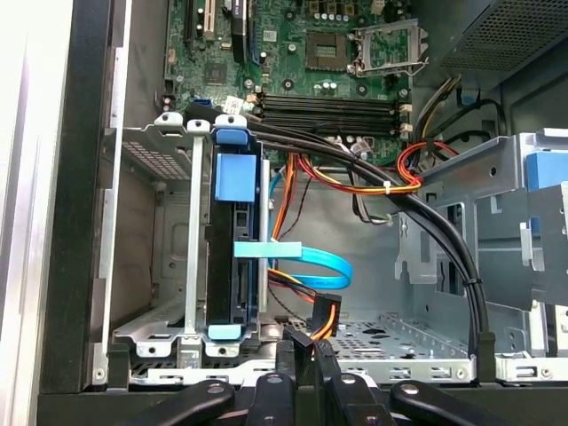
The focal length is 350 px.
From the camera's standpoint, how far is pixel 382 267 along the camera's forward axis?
1.173 feet

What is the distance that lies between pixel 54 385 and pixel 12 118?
29.9 cm

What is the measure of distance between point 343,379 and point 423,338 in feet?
0.53

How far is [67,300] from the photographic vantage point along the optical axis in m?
0.16

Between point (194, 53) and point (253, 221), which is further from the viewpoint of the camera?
point (194, 53)

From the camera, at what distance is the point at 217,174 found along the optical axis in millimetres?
192

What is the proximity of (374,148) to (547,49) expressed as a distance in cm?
16.5

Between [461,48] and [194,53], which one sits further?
[194,53]

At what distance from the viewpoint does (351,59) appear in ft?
1.17

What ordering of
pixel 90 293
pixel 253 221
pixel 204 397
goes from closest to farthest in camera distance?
pixel 204 397
pixel 90 293
pixel 253 221

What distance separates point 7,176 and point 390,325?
1.266 ft

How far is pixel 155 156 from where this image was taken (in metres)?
0.25

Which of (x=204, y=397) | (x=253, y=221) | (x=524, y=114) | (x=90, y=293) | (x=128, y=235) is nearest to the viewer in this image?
(x=204, y=397)

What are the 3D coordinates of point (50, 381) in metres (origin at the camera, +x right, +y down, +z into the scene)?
(-0.108, 0.076, 0.160)

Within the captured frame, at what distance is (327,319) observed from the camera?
19.1 cm

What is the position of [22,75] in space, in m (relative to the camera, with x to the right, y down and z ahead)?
(-0.262, -0.141, 0.347)

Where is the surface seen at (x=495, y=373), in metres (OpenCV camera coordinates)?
(0.112, 0.083, 0.184)

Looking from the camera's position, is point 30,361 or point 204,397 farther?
point 30,361

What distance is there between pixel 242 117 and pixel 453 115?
0.24 meters

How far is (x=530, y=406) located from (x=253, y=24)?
1.126 ft

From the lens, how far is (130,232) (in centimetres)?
26.9

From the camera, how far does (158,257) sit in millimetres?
335

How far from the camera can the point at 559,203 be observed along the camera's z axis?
0.573 ft
